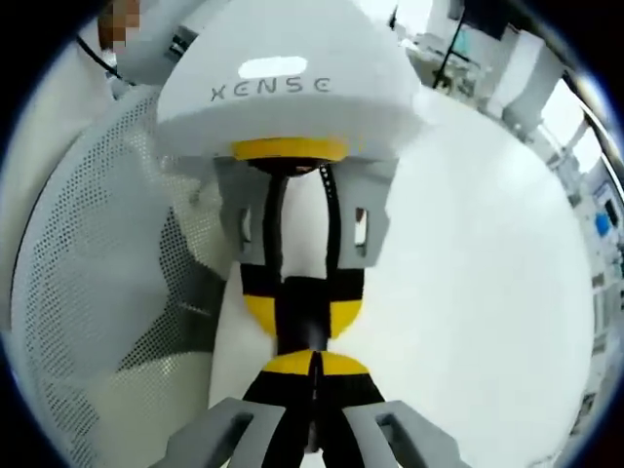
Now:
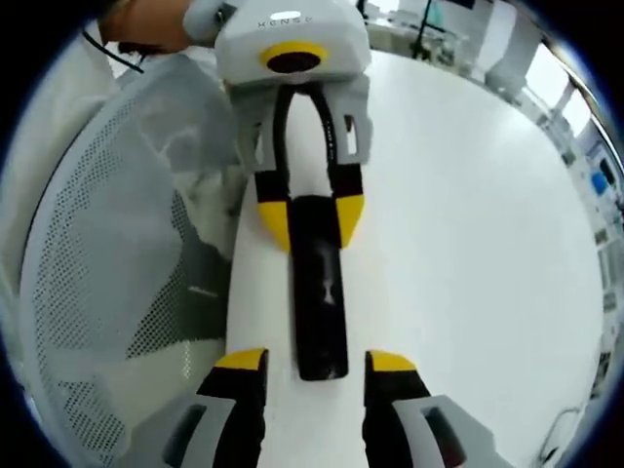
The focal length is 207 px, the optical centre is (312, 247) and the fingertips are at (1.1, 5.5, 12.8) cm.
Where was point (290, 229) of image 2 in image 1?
[276, 317]
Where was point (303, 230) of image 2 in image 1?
[292, 311]
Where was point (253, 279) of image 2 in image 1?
[235, 353]
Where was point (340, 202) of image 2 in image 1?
[335, 305]
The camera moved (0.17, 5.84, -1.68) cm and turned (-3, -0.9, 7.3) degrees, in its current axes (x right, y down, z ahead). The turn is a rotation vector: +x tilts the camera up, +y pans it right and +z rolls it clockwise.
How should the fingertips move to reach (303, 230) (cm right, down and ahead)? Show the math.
Same point in image 1: (292, 311)
Lens distortion: small
Without the rotation = (292, 311) rotated by (3, 0.9, -7.3) degrees = (303, 301)
Shift in y = 301 - 230 = 71 px
Pixels from centre = 301 - 247 = 54 px
Depth = (focal length * move down - pixels from centre * move ahead) / shift = (207 * 5.84 - 54 * (-1.68)) / 71 = (1208.88 - (-90.72)) / 71 = 1299.6 / 71 = 18.3 cm
Right of the camera = (x - centre x) * depth / focal length = (303 - 312) * 18.3 / 207 = -0.8 cm
Down from the camera = (y - centre y) * depth / focal length = (230 - 247) * 18.3 / 207 = -1.5 cm
Offset = (right, down, depth) - fingertips = (-0.8, -1.5, 18.3) - (1.1, 5.5, 12.8) = (-1.9, -7.0, 5.5) cm
If I closed now, would that point be between the fingertips? no
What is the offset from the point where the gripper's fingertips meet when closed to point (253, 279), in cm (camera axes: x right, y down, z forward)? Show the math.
Same point in image 1: (235, 353)
Lens distortion: too large to triangulate
Depth by eye: about 18.1 cm
Right of the camera: about -5.4 cm
Down from the camera: about 2.9 cm
Offset = (right, down, depth) - fingertips = (-5.4, 2.9, 18.1) - (1.1, 5.5, 12.8) = (-6.5, -2.6, 5.3) cm
If I closed now, would that point be between the fingertips? no
